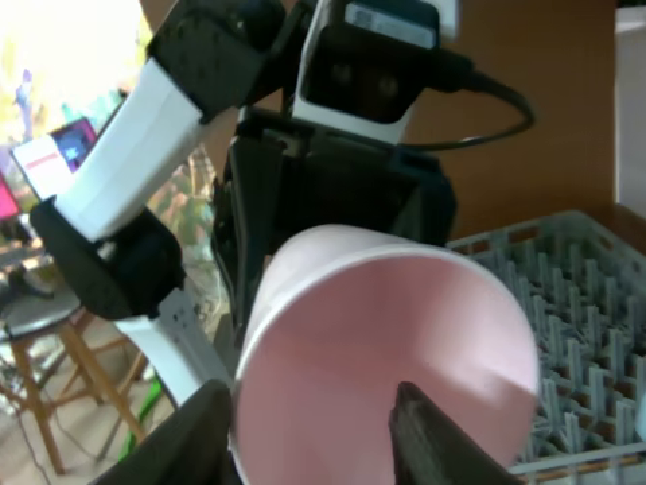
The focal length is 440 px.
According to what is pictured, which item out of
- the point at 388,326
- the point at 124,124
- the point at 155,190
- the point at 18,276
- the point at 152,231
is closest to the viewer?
the point at 388,326

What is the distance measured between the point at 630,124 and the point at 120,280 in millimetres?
962

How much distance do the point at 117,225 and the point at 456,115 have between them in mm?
726

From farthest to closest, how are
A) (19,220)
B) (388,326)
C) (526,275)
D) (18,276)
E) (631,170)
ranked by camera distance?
1. (19,220)
2. (18,276)
3. (631,170)
4. (526,275)
5. (388,326)

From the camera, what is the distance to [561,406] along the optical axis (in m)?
0.58

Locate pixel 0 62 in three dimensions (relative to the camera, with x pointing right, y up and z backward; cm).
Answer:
(-162.2, 90.5, -211.9)

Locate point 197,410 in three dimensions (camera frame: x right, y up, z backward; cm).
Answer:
(-2.2, -2.9, -7.5)

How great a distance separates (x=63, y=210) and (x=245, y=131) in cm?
26.3

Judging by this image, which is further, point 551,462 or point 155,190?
point 551,462

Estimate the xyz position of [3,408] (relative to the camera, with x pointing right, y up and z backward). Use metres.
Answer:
(-1.754, -0.912, -2.317)

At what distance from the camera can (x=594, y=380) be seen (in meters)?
0.57

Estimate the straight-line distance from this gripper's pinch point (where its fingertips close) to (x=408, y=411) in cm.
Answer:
2.4

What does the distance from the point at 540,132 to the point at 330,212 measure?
860 mm

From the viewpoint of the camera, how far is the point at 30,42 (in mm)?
2088

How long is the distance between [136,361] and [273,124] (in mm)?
2260

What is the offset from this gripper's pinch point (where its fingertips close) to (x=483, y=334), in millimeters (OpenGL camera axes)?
(43, 12, -15)

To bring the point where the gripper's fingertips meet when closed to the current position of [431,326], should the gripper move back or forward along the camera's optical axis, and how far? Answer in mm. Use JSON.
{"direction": "forward", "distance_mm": 29}

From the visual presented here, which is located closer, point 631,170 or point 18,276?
point 631,170

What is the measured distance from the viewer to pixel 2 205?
233.7 cm

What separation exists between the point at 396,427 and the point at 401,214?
0.415ft

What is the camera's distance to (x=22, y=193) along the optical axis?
7.631ft

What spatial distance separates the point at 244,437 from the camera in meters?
0.10

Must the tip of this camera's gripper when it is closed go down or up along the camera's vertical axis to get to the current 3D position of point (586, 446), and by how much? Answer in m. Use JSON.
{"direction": "down", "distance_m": 0.211}

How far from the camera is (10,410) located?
7.576ft

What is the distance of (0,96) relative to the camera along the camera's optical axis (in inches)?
86.11

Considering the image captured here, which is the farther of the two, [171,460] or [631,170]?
[631,170]

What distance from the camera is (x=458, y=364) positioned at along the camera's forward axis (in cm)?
11.9
